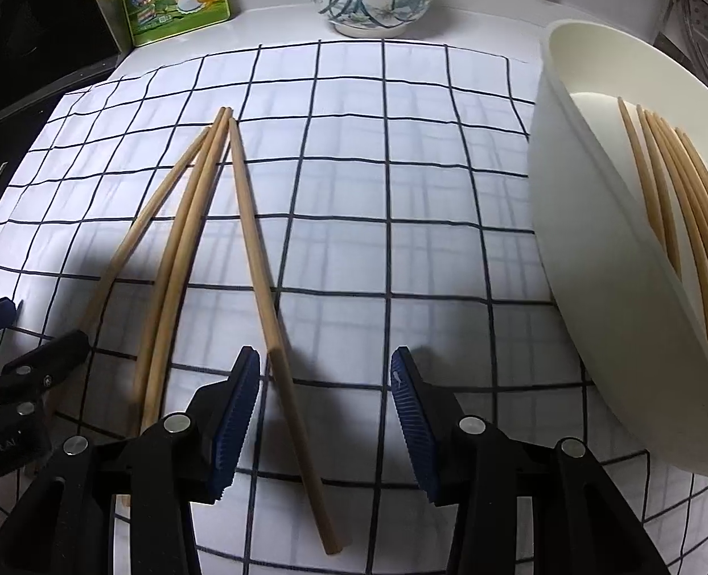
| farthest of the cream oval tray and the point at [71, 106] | the point at [71, 106] |
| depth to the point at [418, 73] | 21.0cm |
